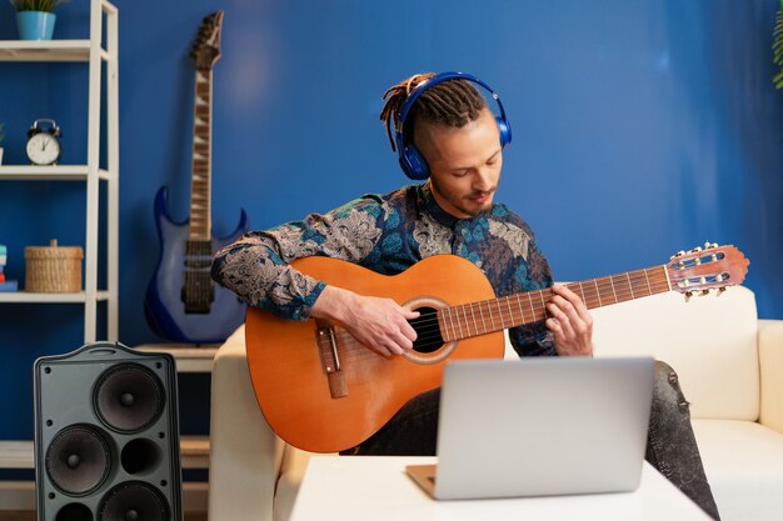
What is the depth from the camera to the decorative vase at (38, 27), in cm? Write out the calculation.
Edge pixels: (16, 23), (55, 23)
True span across the line of sight ≈ 12.0 cm
Apparent span = 55 − 16 = 39 px
Focal length ≈ 940 px
Depth = focal length × true span ÷ apparent span = 940 × 12.0 ÷ 39 = 289.2 cm
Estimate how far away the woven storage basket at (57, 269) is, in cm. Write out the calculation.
Edge pixels: (24, 266), (82, 266)
True span across the line of sight ≈ 17.5 cm
Apparent span = 82 − 24 = 58 px
Depth = focal length × true span ÷ apparent span = 940 × 17.5 ÷ 58 = 283.6 cm
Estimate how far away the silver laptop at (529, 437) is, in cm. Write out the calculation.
Edge pixels: (406, 468), (644, 465)
True span across the line of sight ≈ 26.3 cm
Apparent span = √((644 − 406)² + (468 − 465)²) = 238 px
Depth = focal length × true span ÷ apparent span = 940 × 26.3 ÷ 238 = 103.9 cm
